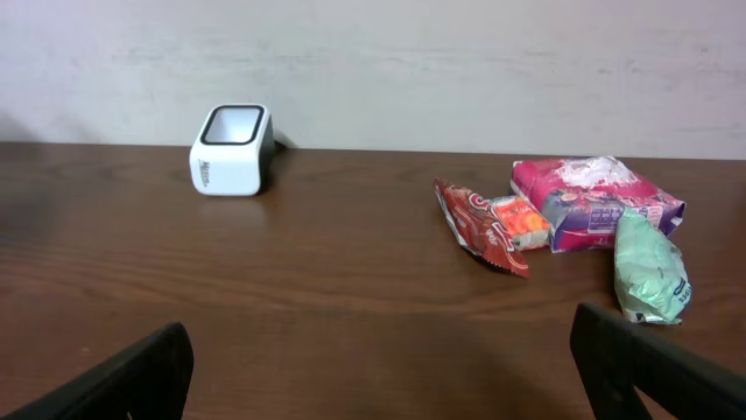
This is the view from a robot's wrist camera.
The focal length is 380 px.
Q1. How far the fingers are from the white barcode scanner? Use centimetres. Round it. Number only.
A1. 41

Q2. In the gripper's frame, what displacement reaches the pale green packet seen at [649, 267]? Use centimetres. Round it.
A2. 22 right, 9 down, 18 forward

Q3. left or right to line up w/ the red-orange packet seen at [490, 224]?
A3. right

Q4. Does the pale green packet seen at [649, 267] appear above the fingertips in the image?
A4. yes

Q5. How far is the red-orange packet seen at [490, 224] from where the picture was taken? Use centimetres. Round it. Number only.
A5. 37

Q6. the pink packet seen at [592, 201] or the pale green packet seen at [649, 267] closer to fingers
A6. pale green packet

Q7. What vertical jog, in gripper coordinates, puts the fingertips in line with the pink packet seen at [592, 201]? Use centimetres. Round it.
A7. 8 down

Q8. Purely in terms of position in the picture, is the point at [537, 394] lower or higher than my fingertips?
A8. lower

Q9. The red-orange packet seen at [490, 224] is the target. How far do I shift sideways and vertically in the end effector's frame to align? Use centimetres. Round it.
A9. 11 right, 9 down

